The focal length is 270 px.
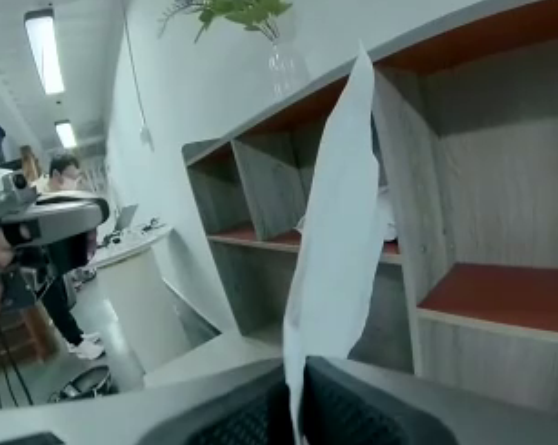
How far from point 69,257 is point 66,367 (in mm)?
2123

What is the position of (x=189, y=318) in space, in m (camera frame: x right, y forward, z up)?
(-0.712, 2.090, -0.763)

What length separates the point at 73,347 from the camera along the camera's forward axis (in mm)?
1767

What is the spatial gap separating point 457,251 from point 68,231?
0.48 m

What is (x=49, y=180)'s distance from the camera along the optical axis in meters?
1.65

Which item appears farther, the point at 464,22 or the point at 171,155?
the point at 171,155

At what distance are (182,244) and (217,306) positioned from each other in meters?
0.43

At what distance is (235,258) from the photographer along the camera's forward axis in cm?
83.2

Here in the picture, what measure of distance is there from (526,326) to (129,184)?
3.15 metres

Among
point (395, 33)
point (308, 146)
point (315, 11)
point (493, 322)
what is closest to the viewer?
point (493, 322)

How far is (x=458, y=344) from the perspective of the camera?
381 millimetres

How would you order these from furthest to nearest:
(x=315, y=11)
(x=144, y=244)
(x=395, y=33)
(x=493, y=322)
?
1. (x=144, y=244)
2. (x=315, y=11)
3. (x=395, y=33)
4. (x=493, y=322)

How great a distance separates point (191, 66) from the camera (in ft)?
2.81

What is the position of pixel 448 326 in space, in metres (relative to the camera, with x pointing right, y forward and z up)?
(0.248, 0.350, -0.156)

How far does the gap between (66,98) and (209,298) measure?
10.878 feet

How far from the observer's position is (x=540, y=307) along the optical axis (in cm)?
20.0

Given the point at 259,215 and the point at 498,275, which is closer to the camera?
the point at 498,275

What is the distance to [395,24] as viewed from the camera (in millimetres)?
314

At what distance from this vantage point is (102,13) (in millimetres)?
1764

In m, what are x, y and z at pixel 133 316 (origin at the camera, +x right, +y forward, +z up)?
(-0.711, 1.235, -0.458)

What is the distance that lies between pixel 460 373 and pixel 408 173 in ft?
1.26

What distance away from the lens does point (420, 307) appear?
0.28m
